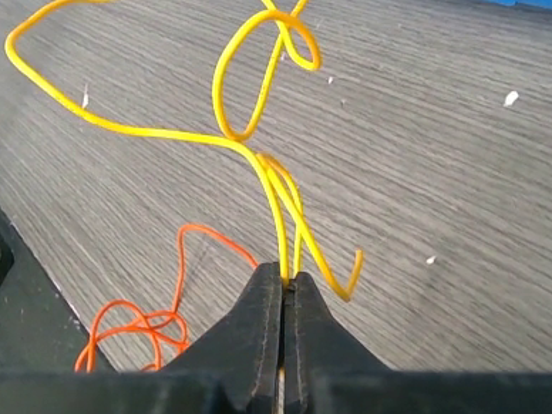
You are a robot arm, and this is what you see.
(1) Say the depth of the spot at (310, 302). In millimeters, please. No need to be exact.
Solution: about 115 mm
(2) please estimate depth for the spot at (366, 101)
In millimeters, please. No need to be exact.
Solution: about 226 mm
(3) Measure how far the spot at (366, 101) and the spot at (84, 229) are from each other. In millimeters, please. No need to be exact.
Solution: about 188 mm
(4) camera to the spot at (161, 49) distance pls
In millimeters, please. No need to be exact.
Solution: about 331 mm
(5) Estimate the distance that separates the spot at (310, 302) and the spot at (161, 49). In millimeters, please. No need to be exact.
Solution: about 254 mm
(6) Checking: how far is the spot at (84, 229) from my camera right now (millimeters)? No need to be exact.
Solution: about 328 mm
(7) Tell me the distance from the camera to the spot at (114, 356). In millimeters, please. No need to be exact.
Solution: about 279 mm
